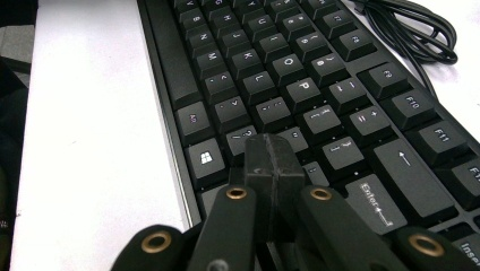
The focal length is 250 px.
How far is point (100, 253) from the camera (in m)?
0.117
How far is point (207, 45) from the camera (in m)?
0.151
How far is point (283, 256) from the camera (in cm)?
7.9
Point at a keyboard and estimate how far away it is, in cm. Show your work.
Pixel: (294, 85)
Endpoints: (169, 127), (461, 127)
Apparent size = 461 − 169 = 292 px
Real size ≈ 13.8 cm
Distance = focal length × real size / apparent size = 250 × 13.8 / 292 = 11.8 cm
